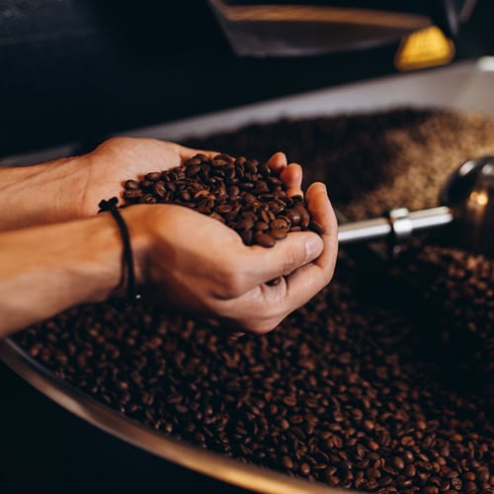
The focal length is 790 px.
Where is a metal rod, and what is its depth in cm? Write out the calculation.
Location: (394, 224)
Opposite edges: (338, 235), (452, 213)
Size in pixels = √((452 - 338)² + (235 - 213)²) = 116 px
Physical size ≈ 9.7 cm
Depth = focal length · physical size / size in pixels = 790 · 9.7 / 116 = 66.1 cm
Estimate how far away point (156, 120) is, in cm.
92.3
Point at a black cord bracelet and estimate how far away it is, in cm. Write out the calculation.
Location: (126, 249)
Opposite edges: (112, 198), (134, 299)
Size in pixels = √((134 - 112)² + (299 - 198)²) = 103 px
Physical size ≈ 6.5 cm
Depth = focal length · physical size / size in pixels = 790 · 6.5 / 103 = 49.9 cm
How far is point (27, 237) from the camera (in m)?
0.489
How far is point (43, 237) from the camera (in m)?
0.490
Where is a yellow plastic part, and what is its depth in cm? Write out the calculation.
Location: (424, 49)
Opposite edges: (394, 58), (452, 41)
Size in pixels = √((452 - 394)² + (58 - 41)²) = 60 px
Physical size ≈ 8.4 cm
Depth = focal length · physical size / size in pixels = 790 · 8.4 / 60 = 110.6 cm
